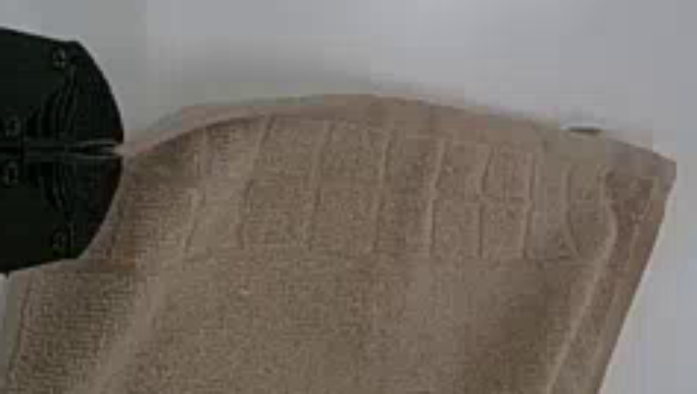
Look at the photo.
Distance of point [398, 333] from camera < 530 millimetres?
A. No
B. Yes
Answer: B
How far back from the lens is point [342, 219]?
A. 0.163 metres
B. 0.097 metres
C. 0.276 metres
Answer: C
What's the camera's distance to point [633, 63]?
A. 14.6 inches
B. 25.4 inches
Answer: A
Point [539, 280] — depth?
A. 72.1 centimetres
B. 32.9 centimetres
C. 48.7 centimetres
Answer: B
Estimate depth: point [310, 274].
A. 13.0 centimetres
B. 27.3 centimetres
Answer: B
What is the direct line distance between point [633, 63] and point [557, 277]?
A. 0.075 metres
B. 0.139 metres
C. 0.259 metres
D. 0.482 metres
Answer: B
